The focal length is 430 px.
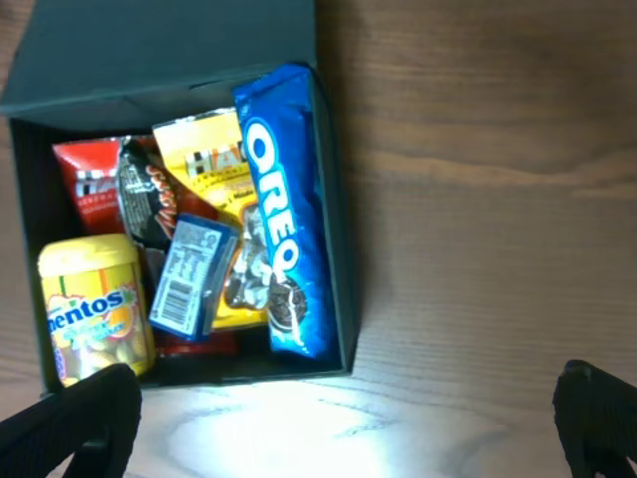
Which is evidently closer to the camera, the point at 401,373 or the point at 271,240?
the point at 271,240

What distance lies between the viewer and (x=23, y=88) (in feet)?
0.91

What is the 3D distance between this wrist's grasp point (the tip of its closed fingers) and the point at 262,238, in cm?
20.4

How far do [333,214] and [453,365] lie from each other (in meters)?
0.15

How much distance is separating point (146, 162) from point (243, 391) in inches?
7.38

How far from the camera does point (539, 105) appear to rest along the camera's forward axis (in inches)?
11.95

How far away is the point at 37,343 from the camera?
27.9 centimetres

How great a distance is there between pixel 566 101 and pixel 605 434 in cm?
29.5

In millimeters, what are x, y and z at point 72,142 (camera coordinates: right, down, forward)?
(-173, -68, 312)

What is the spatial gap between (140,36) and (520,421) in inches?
14.87

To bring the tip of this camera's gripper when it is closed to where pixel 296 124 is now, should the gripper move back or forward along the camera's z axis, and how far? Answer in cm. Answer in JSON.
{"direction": "forward", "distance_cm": 15.2}

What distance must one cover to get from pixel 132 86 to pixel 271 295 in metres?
0.15

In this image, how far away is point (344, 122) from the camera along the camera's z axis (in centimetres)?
32.5

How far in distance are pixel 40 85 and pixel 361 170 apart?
21.6cm

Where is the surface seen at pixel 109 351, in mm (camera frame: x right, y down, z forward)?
(-127, 68, 269)

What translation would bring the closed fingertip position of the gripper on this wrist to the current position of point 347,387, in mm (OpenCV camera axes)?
(17, 80, 238)

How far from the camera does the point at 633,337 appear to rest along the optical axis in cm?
30.0

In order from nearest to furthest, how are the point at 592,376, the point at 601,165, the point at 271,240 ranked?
the point at 592,376 < the point at 271,240 < the point at 601,165

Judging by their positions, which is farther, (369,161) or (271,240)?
(369,161)

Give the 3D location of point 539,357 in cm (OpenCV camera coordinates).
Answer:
(16.5, 8.8, 31.0)

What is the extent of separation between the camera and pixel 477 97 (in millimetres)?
310

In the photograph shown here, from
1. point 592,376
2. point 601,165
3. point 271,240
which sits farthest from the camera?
point 601,165

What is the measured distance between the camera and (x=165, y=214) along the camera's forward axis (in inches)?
11.63

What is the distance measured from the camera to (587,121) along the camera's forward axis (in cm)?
29.9

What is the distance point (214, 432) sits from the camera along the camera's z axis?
350mm

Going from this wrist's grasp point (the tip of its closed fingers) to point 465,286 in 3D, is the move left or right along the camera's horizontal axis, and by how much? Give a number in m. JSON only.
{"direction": "right", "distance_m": 0.105}
